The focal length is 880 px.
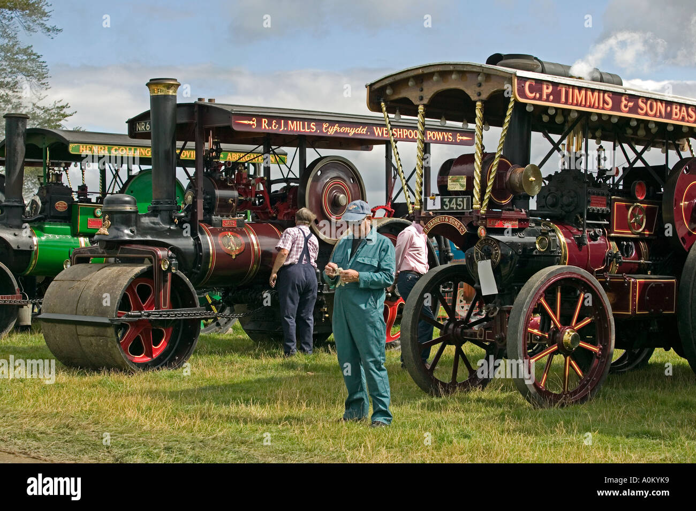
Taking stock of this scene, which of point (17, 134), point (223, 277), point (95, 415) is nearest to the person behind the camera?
point (95, 415)

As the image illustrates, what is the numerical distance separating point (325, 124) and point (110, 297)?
11.2 ft

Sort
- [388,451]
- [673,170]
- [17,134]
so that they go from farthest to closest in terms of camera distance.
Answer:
[17,134]
[673,170]
[388,451]

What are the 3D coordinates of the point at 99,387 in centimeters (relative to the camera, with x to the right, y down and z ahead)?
(-198, 105, 704)

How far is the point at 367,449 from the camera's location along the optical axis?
493 centimetres

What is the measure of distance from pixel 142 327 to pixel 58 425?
2494 millimetres

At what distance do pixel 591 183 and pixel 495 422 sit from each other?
2.46 meters

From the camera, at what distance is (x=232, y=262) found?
933cm

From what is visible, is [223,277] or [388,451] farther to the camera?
[223,277]

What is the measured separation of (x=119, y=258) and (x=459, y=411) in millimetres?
3917

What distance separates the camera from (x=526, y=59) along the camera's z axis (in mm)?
6922

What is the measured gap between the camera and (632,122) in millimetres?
6945

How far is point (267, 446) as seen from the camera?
5.09 metres

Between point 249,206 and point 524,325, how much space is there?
530 centimetres

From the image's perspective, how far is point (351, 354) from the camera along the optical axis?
5.55m

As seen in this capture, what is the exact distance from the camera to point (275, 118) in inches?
374

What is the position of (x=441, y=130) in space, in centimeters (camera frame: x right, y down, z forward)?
(119, -159, 1128)

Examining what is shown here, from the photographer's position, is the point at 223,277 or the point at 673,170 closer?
the point at 673,170

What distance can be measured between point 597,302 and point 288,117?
4423 millimetres

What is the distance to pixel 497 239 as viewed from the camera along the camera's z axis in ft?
21.0

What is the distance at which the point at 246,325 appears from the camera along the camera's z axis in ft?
33.9

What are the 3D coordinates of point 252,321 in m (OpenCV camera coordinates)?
(-1.10, 0.76, 10.27)
